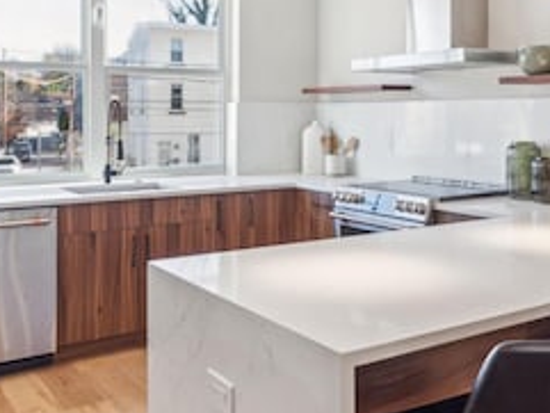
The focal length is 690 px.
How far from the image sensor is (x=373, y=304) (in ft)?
4.99

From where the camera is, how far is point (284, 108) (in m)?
4.87

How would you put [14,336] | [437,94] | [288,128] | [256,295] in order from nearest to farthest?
[256,295] → [14,336] → [437,94] → [288,128]

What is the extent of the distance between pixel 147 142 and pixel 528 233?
9.08 feet

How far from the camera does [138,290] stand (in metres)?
3.77

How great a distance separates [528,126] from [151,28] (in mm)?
2441

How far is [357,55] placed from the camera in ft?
15.2

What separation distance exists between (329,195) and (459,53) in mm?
1090

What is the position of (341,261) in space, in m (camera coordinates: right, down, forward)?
(0.19, 0.15, 1.95)

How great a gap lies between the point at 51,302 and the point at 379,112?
224 cm

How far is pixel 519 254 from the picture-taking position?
205 centimetres

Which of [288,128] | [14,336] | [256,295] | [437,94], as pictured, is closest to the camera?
[256,295]

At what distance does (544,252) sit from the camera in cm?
208

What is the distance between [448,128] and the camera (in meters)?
3.89

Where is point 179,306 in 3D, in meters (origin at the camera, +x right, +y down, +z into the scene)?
(-0.24, 0.24, 1.78)

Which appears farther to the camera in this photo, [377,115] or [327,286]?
[377,115]

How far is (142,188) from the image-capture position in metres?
4.06

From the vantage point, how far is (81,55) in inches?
165

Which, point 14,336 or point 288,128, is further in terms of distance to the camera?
point 288,128

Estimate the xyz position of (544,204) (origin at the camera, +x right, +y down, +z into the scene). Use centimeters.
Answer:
(125, -2, 318)

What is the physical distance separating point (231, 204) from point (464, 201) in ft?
4.53

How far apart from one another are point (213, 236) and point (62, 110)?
1.20 meters

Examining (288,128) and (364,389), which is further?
(288,128)
